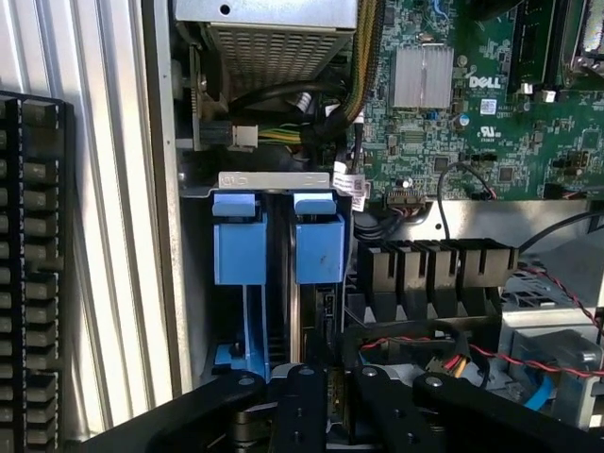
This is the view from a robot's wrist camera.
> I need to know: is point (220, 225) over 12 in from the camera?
No
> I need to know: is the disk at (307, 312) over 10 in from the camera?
No
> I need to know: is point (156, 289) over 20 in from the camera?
No
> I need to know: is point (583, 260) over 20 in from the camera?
No
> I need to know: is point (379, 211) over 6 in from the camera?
Yes
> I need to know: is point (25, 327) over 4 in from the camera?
Yes
